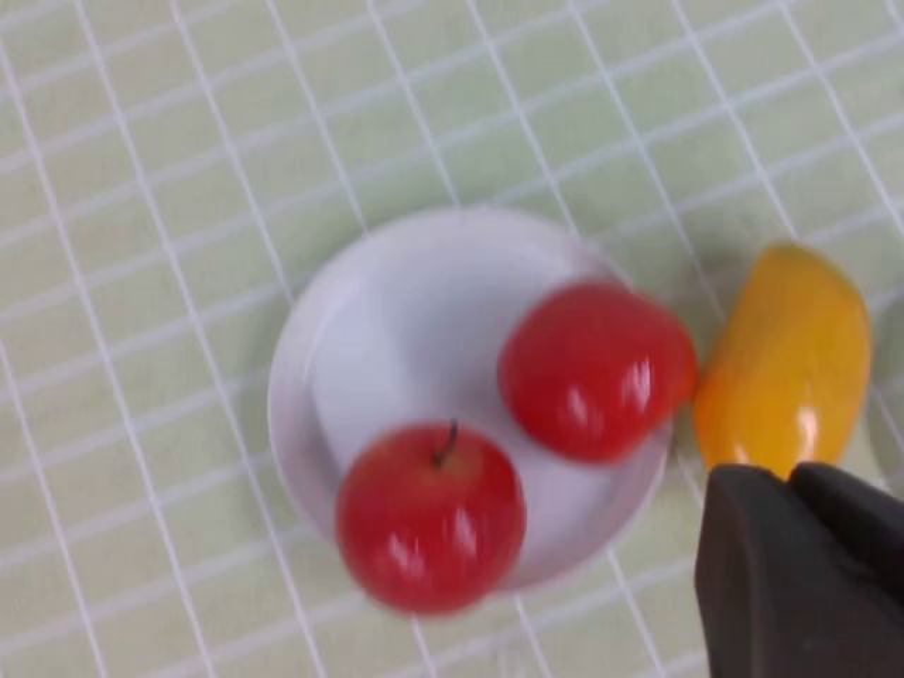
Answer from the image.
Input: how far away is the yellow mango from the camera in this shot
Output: 34.7 centimeters
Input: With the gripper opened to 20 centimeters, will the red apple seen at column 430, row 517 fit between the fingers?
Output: yep
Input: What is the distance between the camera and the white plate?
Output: 41.8 centimeters
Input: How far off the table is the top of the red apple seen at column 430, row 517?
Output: 7.9 centimeters
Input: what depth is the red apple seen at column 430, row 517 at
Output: 32.4 centimeters
